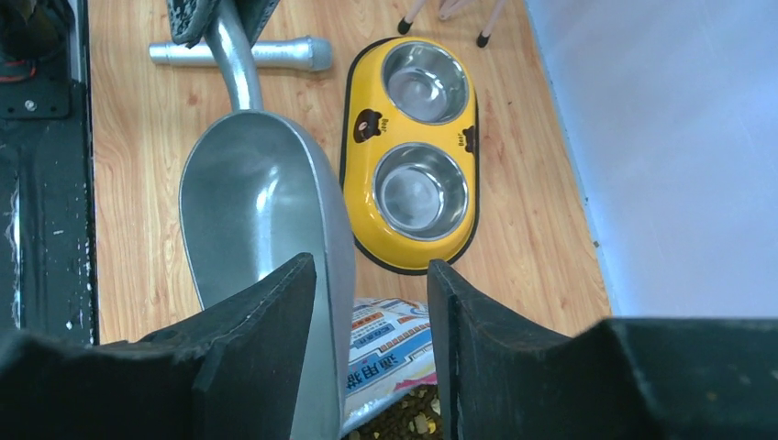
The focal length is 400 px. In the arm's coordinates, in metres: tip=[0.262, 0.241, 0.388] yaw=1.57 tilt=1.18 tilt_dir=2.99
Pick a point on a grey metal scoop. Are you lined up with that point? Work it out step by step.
Grey metal scoop: at (263, 205)
Spot straight below the gripper: (358, 271)
Error right in the image ≈ -0.039 m
Error up in the image ≈ 0.034 m
Image right, in the arm's axes = (cos(yaw), sin(yaw)) = (cos(1.57), sin(1.57)) = (0.001, 1.000)
Image up, in the arm's axes = (-sin(yaw), cos(yaw)) = (-1.000, 0.001)
Move = error right * image right + error up * image up = -0.039 * (0.001, 1.000) + 0.034 * (-1.000, 0.001) = (-0.034, -0.039) m
Goal = tip + move = (0.262, 0.241) + (-0.034, -0.039) = (0.228, 0.202) m
Distance to move = sqrt((-0.034)^2 + (-0.039)^2) = 0.052 m
Lined up (within 0.02 m)? 0.052 >= 0.02, so no
